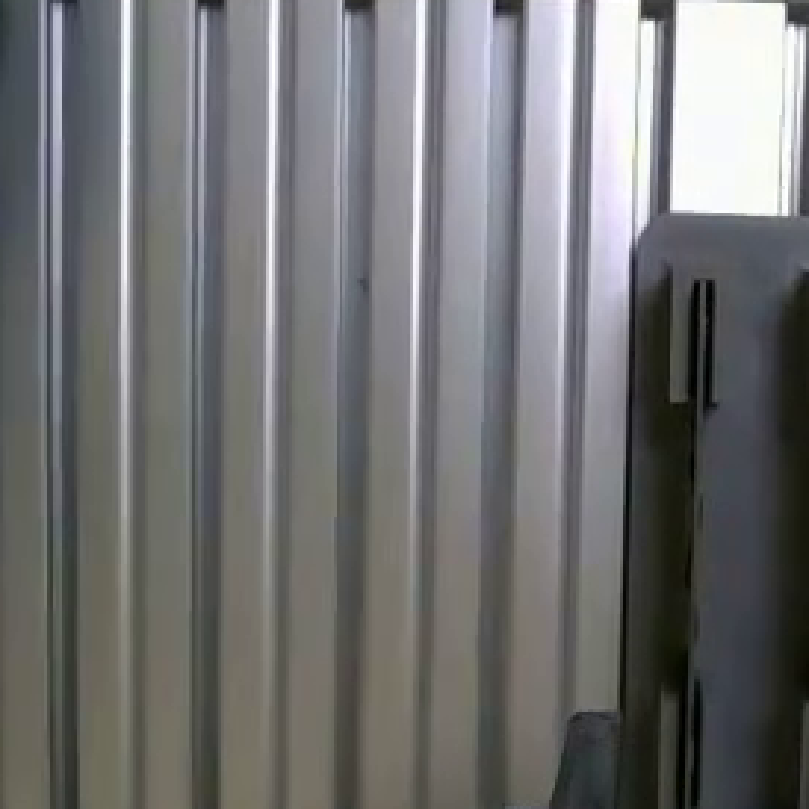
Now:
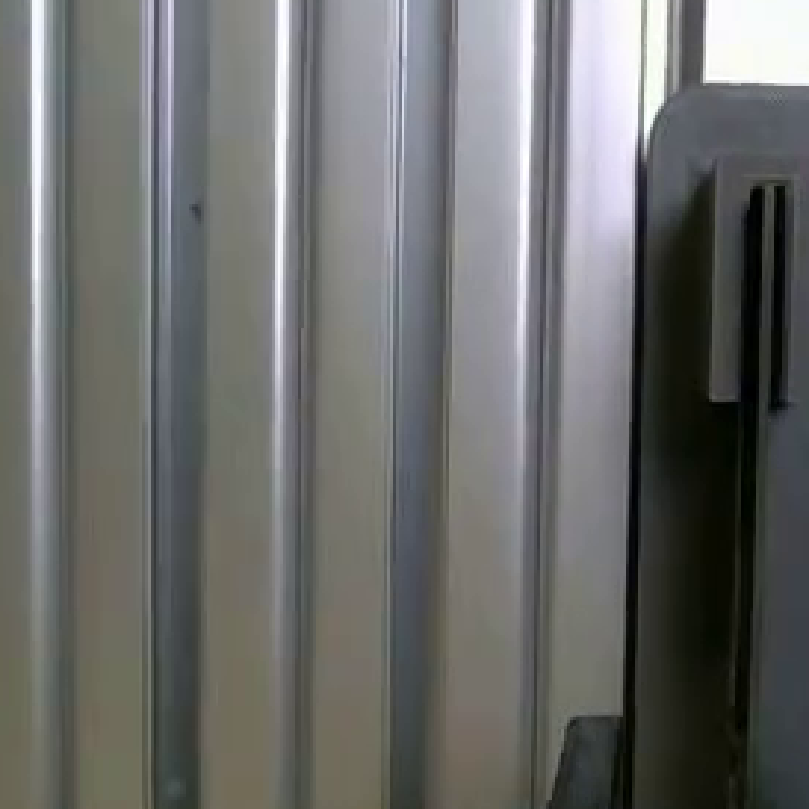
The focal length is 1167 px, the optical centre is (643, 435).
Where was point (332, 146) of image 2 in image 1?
[447, 248]
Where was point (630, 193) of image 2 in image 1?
[626, 276]
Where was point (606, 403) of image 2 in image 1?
[612, 402]
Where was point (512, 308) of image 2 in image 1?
[555, 345]
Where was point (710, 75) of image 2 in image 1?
[673, 205]
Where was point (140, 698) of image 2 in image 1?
[329, 581]
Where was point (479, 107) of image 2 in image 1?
[535, 225]
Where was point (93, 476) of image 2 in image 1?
[302, 446]
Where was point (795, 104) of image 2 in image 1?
[724, 226]
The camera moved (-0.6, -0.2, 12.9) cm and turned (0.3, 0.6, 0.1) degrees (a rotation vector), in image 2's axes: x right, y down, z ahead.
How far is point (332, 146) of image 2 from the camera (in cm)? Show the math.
Same point in image 1: (447, 248)
Lens distortion: small
With the camera's turn undone = (447, 248) rotated by (-0.3, -0.6, -0.1) degrees = (434, 254)
Shift in y = 254 − 146 = 108 px
Pixels from centre = 254 − 435 = -181 px
Depth = (focal length × move down − pixels from centre × move ahead) ÷ shift = (1167 × (-0.2) − (-181) × 12.9) ÷ 108 = (-233.4 − (-2334.9)) ÷ 108 = 2101.5 ÷ 108 = 19.5 cm
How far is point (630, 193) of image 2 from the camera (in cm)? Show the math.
Same point in image 1: (626, 276)
Lens distortion: small
With the camera's turn undone = (626, 276) rotated by (-0.3, -0.6, -0.1) degrees = (614, 282)
Shift in y = 282 − 193 = 89 px
Pixels from centre = 282 − 435 = -153 px
Depth = (focal length × move down − pixels from centre × move ahead) ÷ shift = (1167 × (-0.2) − (-153) × 12.9) ÷ 89 = (-233.4 − (-1973.7)) ÷ 89 = 1740.3 ÷ 89 = 19.6 cm
